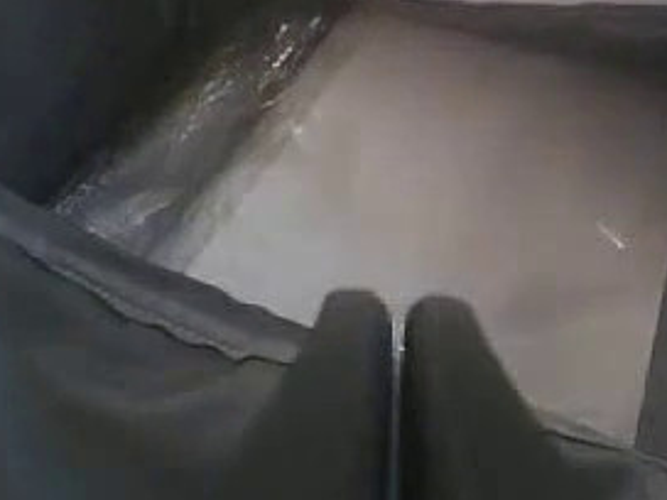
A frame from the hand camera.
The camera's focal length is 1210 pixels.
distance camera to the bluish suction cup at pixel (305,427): Not in frame.
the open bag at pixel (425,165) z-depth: 47.1 centimeters.
